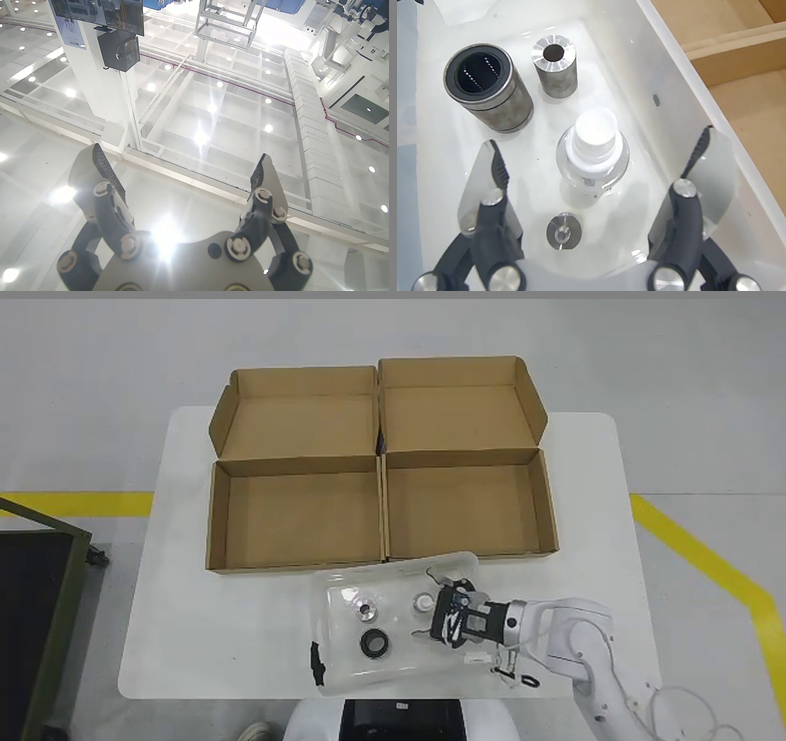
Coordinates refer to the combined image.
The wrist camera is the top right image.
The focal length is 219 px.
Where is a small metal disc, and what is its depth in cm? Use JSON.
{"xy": [564, 230], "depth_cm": 14.7}
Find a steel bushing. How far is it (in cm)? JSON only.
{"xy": [554, 68], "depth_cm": 18.2}
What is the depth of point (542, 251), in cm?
18.5
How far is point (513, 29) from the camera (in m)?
0.239
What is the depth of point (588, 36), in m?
0.252
